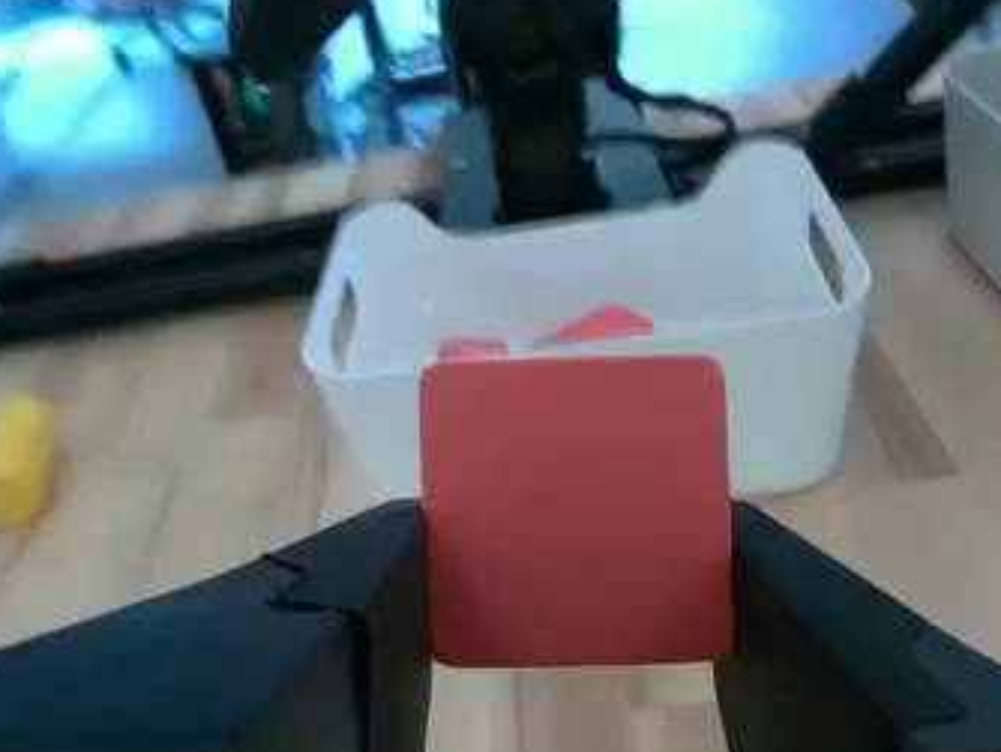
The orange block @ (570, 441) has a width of 2.9 cm.
